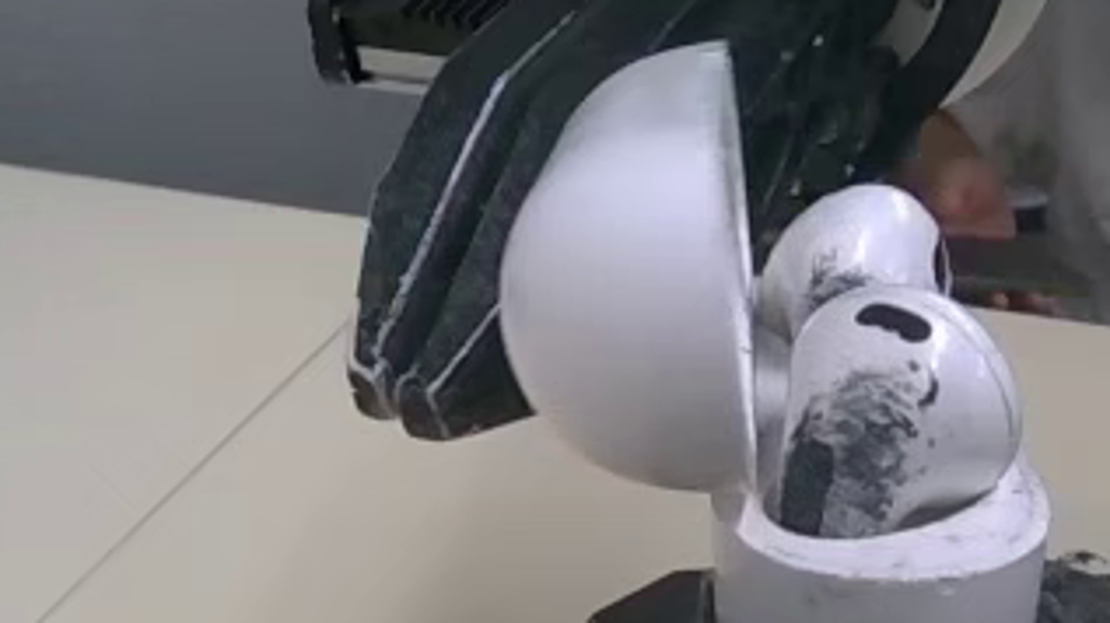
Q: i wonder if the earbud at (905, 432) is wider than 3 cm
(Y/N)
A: N
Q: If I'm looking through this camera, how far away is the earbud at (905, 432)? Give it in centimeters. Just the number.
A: 7.7
